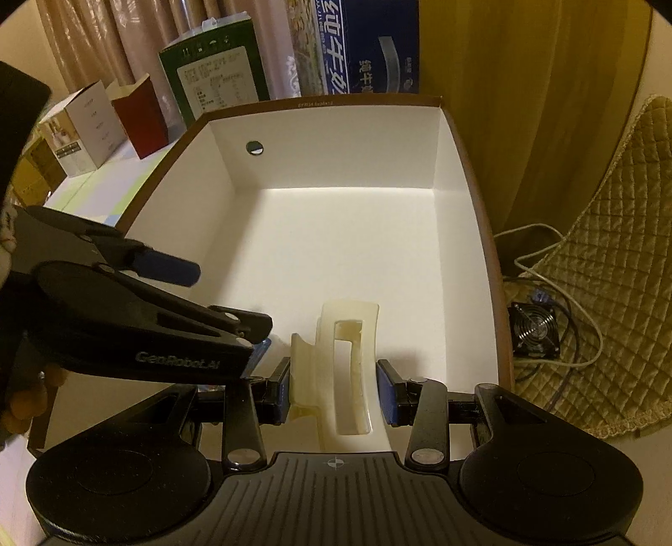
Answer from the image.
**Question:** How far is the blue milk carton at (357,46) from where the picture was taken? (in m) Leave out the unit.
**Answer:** 0.258

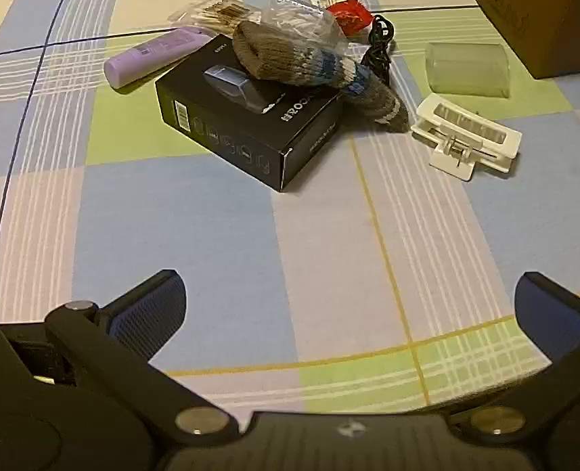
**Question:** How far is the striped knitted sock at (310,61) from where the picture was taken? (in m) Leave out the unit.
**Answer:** 0.334

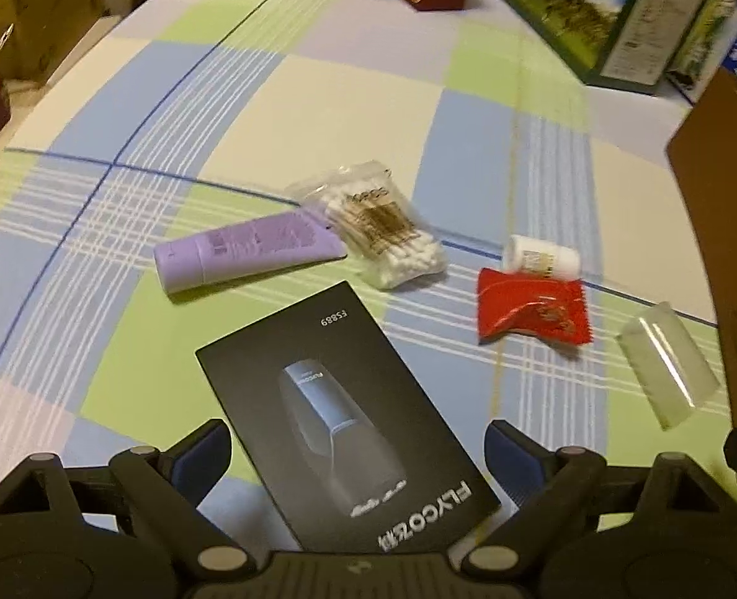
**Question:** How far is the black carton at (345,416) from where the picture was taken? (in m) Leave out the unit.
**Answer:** 0.184

